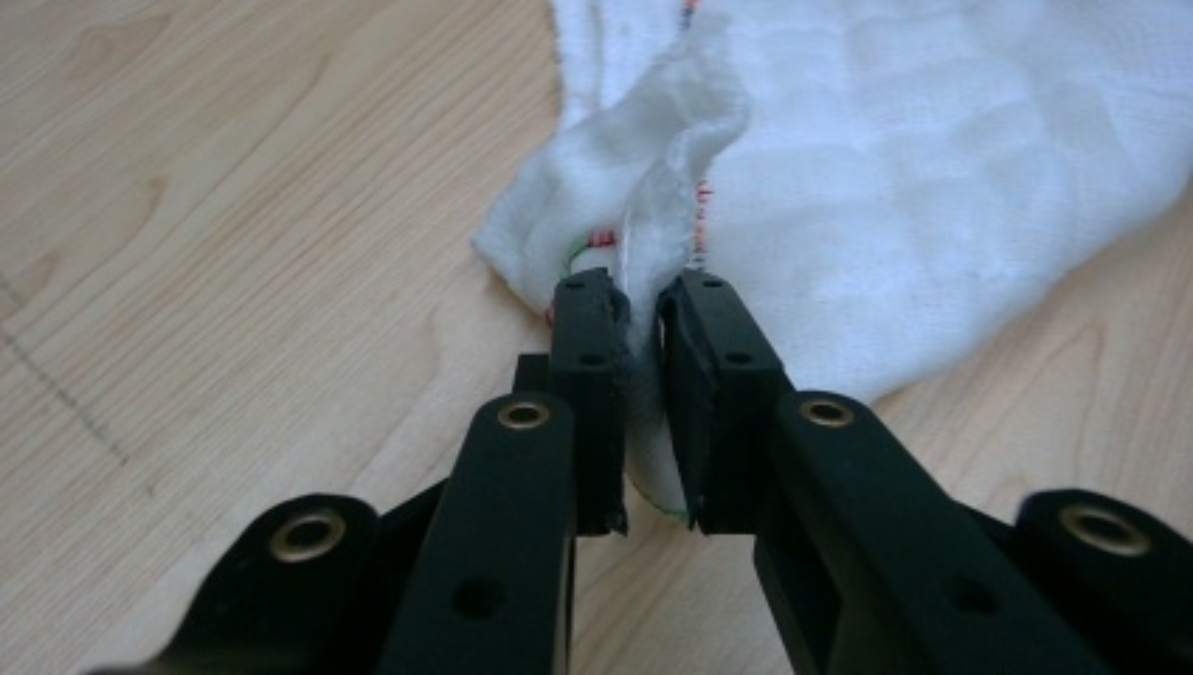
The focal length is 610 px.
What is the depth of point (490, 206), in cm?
16.8
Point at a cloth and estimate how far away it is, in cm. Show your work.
Location: (870, 181)
Edge pixels: (482, 257), (1087, 257)
Size in pixels = 1087 - 482 = 605 px
True size ≈ 13.4 cm
Distance = focal length · true size / size in pixels = 610 · 13.4 / 605 = 13.5 cm
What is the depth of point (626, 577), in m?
0.124
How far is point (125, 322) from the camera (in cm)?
15.3
